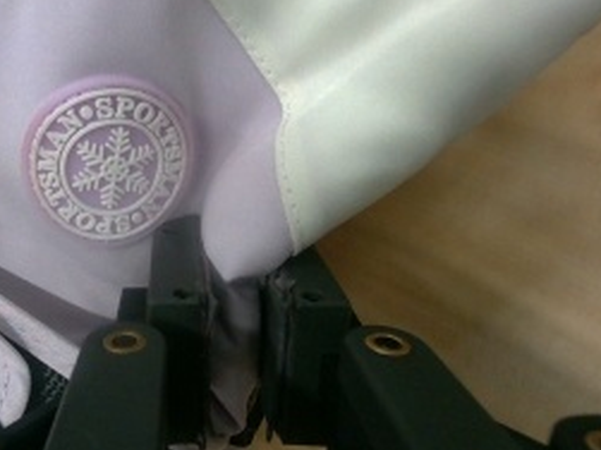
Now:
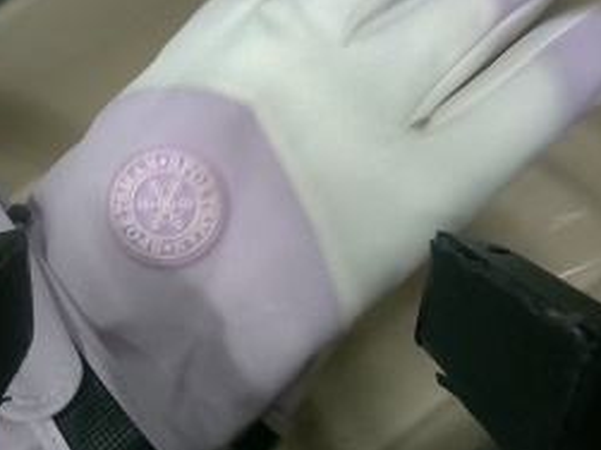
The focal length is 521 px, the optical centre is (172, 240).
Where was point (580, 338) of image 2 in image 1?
on the gripper
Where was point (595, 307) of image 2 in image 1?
on the gripper
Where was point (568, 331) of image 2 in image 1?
on the gripper
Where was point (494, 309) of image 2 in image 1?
on the gripper
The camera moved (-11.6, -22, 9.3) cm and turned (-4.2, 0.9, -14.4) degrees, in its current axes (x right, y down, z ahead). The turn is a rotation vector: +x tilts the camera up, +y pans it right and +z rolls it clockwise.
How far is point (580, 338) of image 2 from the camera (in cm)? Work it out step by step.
Same point in image 1: it moves with the camera, so can't triangulate
Depth by eye ~ 6.4 cm
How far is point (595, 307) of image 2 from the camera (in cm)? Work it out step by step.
Same point in image 1: it moves with the camera, so can't triangulate
Depth by eye ~ 6.9 cm
